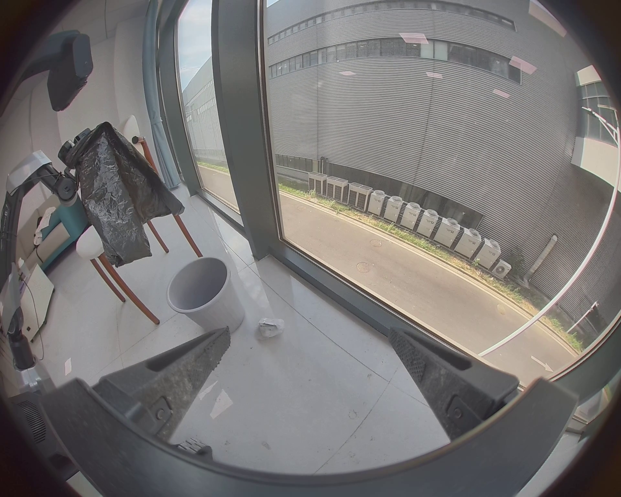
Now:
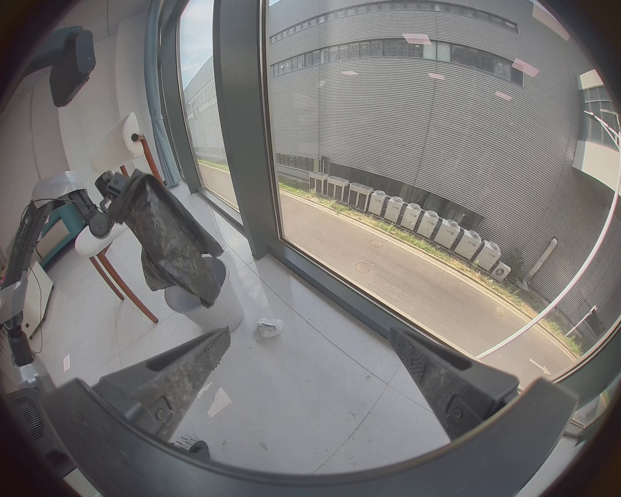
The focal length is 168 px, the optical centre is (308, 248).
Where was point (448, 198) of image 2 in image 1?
[447, 197]
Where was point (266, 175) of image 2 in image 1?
[265, 176]
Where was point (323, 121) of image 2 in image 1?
[321, 121]
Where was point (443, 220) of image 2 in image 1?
[443, 219]
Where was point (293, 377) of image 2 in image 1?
[294, 377]
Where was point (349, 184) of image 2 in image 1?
[349, 185]
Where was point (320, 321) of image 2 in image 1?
[321, 321]
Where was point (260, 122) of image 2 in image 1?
[259, 124]
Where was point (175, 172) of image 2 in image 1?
[175, 175]
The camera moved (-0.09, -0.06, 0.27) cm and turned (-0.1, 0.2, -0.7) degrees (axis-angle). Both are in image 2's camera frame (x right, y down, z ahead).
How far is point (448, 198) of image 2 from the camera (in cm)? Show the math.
Same point in image 1: (447, 197)
Lens distortion: too large to triangulate
Estimated depth ≈ 29.5 cm
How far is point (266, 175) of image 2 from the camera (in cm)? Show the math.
Same point in image 1: (265, 176)
Lens distortion: small
Corrected for the turn = (265, 176) rotated by (0.1, -0.2, 0.7) degrees = (265, 175)
Parallax in x = 265 - 266 = -1 px, too small to triangulate
Estimated depth ≈ 63.8 cm
